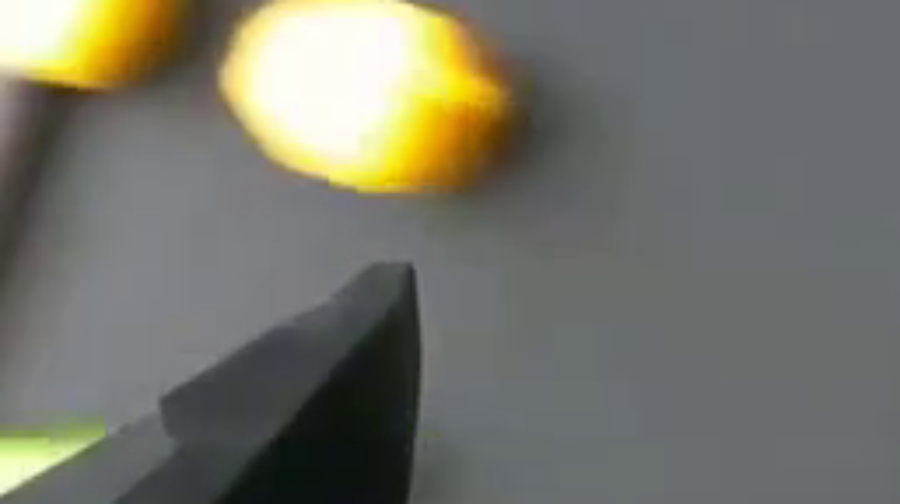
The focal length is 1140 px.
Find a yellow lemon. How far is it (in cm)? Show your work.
Position in the image: (369, 99)
Edges: (336, 184), (396, 1)
Apparent size = sqrt((396 - 336)^2 + (184 - 1)^2) = 193 px
Actual size ≈ 5.0 cm
Distance from the camera = focal length * actual size / apparent size = 1140 * 5.0 / 193 = 29.5 cm
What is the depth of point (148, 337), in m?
0.381
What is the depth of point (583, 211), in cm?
29.5
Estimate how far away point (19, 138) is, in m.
0.432
